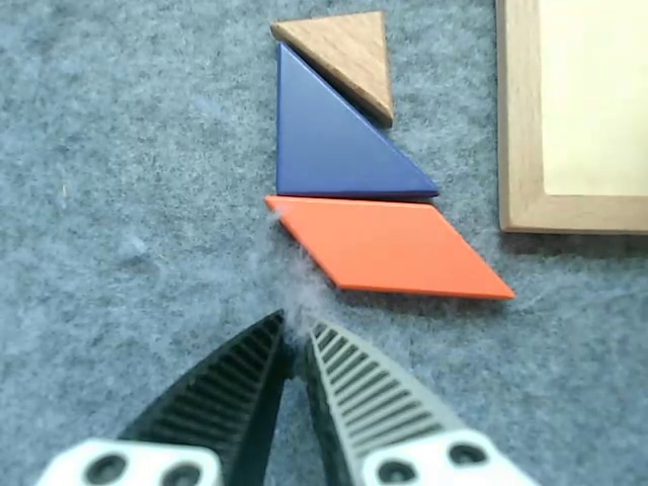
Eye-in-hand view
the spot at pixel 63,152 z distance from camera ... 14 centimetres.
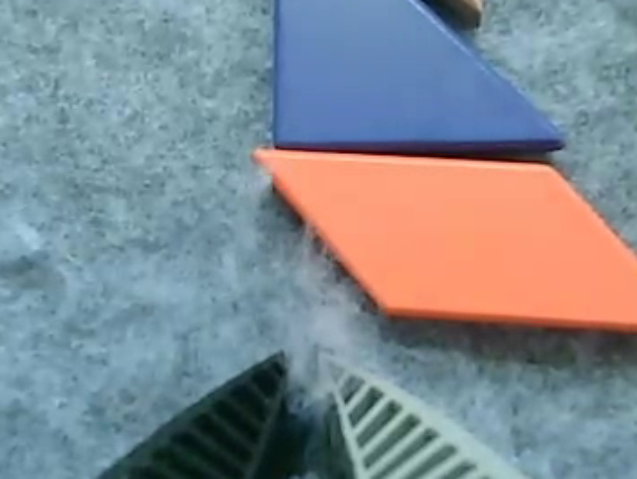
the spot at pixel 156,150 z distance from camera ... 14 centimetres.
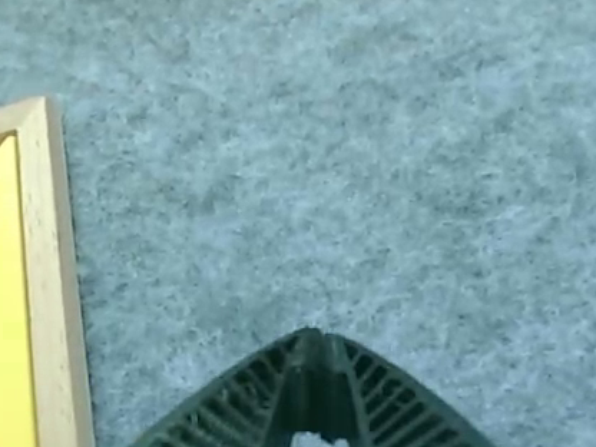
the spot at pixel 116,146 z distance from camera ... 19 centimetres.
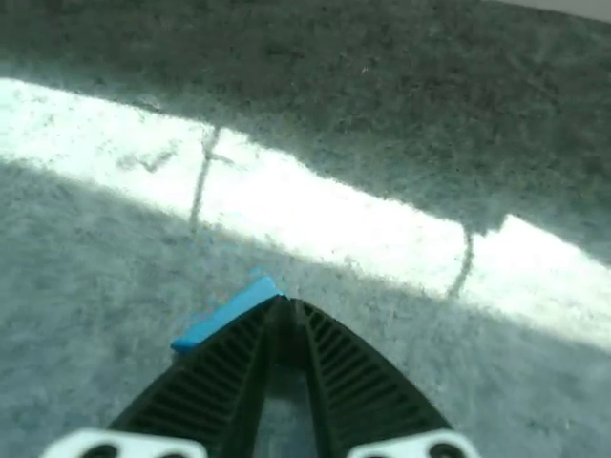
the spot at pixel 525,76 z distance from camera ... 18 centimetres.
